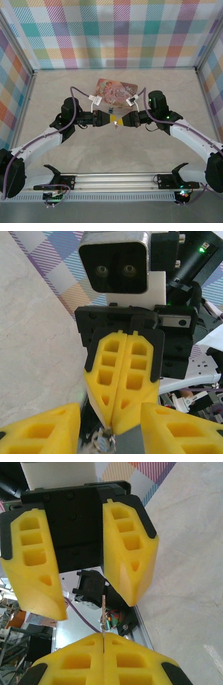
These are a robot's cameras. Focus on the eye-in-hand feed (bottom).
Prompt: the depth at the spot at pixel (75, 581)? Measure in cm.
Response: 43.7 cm

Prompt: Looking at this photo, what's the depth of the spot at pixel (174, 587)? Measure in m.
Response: 0.391 m

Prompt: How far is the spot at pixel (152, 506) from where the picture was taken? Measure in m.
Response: 0.584 m

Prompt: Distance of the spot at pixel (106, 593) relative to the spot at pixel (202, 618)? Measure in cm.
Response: 23.8 cm

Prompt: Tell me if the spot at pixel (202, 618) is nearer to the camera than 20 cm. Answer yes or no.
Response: No

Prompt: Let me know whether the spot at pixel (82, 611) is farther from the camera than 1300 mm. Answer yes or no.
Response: No

